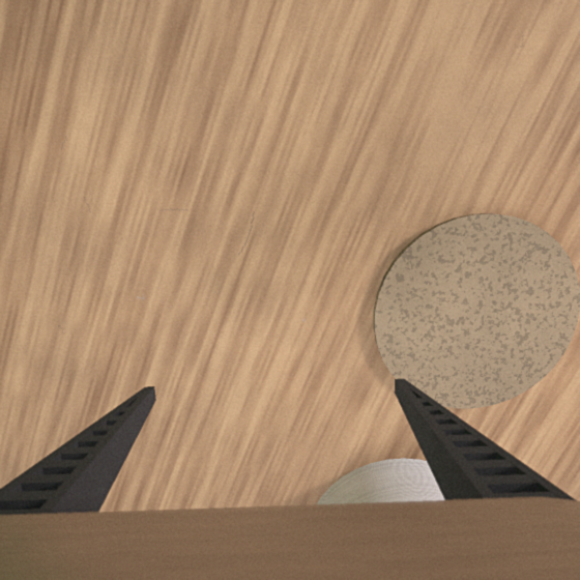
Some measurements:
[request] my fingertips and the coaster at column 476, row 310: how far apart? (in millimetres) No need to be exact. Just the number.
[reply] 113
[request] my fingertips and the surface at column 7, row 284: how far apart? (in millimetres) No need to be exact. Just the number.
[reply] 148
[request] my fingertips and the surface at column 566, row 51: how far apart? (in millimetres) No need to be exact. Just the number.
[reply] 191
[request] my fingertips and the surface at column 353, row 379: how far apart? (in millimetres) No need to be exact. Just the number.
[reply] 74
